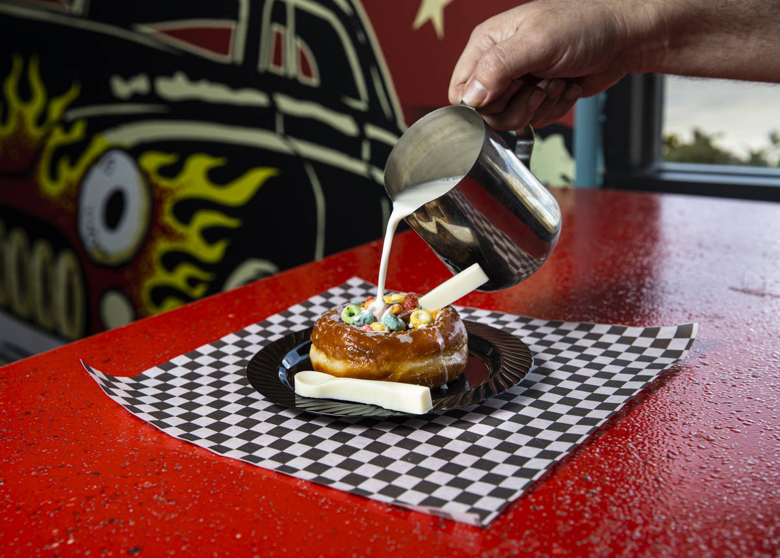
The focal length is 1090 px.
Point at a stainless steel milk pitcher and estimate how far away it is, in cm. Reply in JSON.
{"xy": [476, 199], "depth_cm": 66.3}
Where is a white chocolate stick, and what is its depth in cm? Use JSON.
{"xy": [364, 391], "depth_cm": 63.9}
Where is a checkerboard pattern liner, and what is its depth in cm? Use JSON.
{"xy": [412, 446], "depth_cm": 60.6}
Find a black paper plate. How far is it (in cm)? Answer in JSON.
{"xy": [464, 390], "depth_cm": 67.1}
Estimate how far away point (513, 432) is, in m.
0.617
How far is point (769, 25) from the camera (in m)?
0.837
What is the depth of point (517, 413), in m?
0.641
